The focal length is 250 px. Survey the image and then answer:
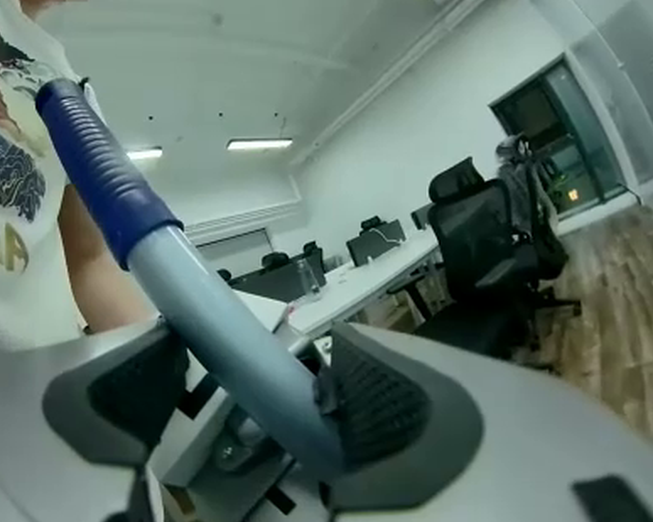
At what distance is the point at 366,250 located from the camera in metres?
2.361

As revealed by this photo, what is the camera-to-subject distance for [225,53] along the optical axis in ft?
7.256

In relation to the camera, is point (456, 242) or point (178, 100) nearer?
point (456, 242)

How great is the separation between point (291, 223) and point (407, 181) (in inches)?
105.69

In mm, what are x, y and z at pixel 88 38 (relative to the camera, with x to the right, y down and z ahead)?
(-2146, -2021, 1088)

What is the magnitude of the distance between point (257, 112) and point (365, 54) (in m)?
2.049

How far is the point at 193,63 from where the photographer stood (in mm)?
2122

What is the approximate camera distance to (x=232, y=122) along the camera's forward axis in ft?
11.873

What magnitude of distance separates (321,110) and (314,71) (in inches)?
45.33

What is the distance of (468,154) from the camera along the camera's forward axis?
3.292 metres

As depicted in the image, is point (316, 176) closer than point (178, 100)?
No

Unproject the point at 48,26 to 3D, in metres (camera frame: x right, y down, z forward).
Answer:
(-2.323, -1.941, 0.711)

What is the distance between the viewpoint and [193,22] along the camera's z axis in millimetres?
1615

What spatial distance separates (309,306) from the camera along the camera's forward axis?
1525 mm

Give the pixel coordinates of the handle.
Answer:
(216, 333)

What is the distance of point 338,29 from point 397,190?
2609mm

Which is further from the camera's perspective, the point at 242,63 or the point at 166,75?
the point at 242,63

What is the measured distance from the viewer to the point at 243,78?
2781 mm
